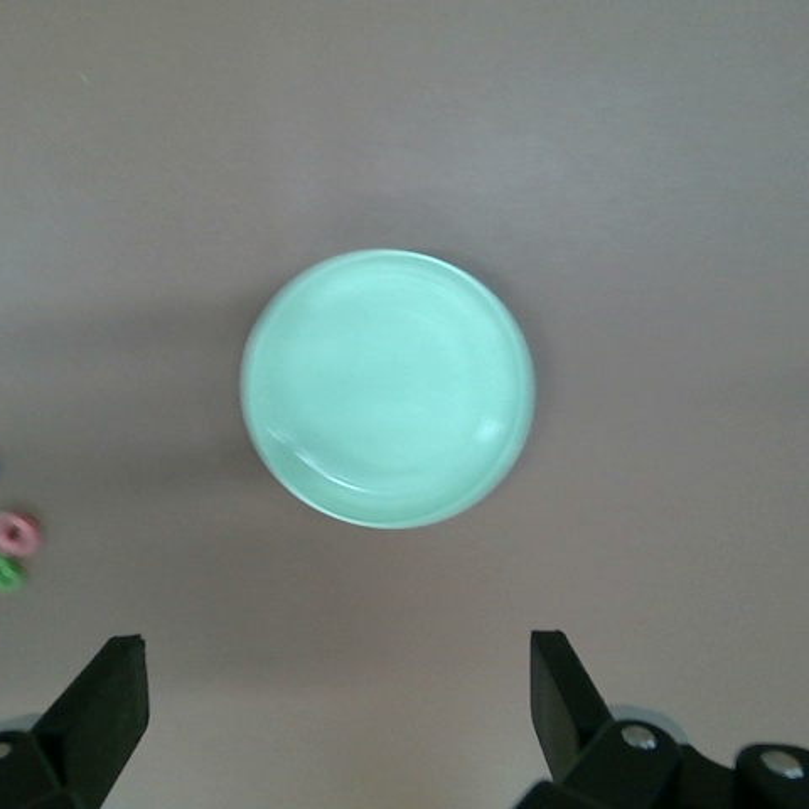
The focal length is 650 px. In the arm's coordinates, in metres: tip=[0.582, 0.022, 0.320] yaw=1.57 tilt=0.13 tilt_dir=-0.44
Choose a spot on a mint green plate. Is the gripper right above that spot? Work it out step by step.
Mint green plate: pixel (390, 380)
Where the gripper would land: (386, 385)
Gap right in the image ≈ 0.002 m
Gap up in the image ≈ 0.004 m
Image right, in the arm's axes = (cos(yaw), sin(yaw)) = (cos(1.57), sin(1.57)) = (0.001, 1.000)
Image up, in the arm's axes = (-sin(yaw), cos(yaw)) = (-1.000, 0.001)
Move = gap right · image right + gap up · image up = 0.002 · (0.001, 1.000) + 0.004 · (-1.000, 0.001) = (-0.004, 0.002) m
Target = tip + move = (0.582, 0.022) + (-0.004, 0.002) = (0.578, 0.024) m
Length of the move = √((-0.004)² + 0.002²) = 0.004 m
Lined up (within 0.02 m)? 0.004 < 0.02, so yes
